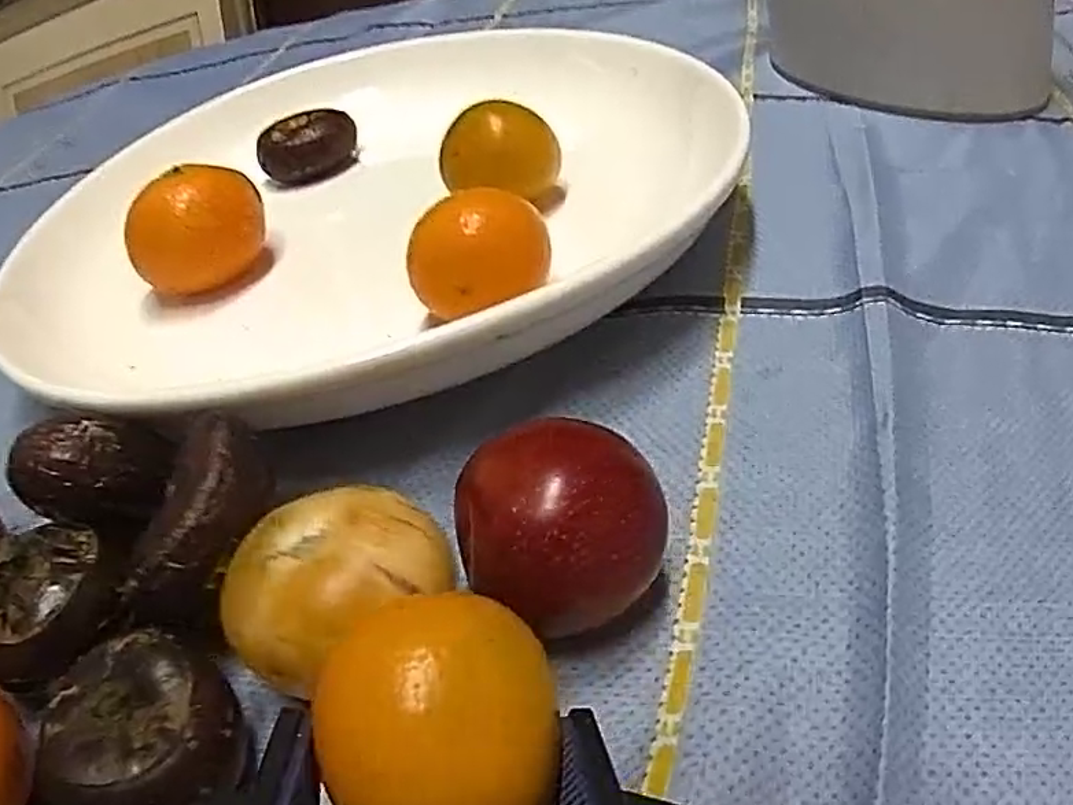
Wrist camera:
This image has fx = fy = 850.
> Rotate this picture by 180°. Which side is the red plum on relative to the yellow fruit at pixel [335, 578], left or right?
left
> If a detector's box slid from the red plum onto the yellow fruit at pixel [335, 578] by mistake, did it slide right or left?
left
